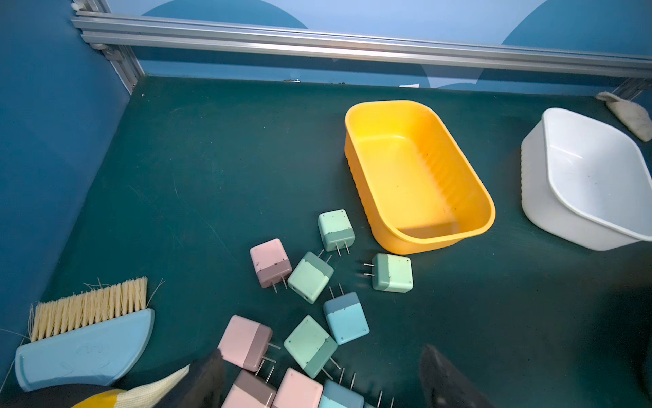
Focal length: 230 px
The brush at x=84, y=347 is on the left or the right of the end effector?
Left.

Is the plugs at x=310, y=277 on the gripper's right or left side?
Left.

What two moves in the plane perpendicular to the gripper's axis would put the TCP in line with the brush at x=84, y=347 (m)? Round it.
0.24 m left; 0.13 m down.

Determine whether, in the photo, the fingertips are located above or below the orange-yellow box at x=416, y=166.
Below.

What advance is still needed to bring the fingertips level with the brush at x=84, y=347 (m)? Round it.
0.09 m.

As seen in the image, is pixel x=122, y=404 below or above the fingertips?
Below.

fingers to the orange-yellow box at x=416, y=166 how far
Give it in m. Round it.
0.36 m.

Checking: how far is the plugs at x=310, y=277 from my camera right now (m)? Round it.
0.27 m.

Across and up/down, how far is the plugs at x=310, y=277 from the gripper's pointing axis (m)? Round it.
0.01 m left; 0.09 m down.

